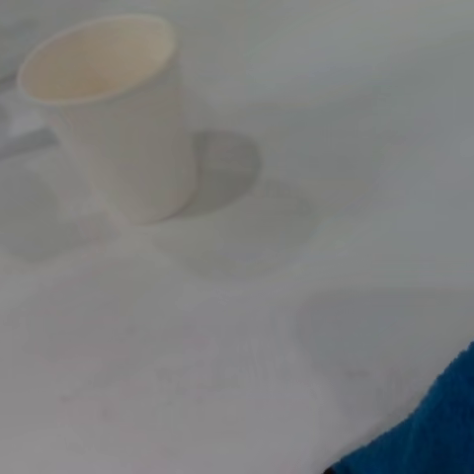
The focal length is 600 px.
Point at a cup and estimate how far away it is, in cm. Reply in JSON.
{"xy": [112, 113], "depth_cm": 26.1}
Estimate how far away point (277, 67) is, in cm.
40.4
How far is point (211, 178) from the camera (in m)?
0.335
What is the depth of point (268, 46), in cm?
42.3
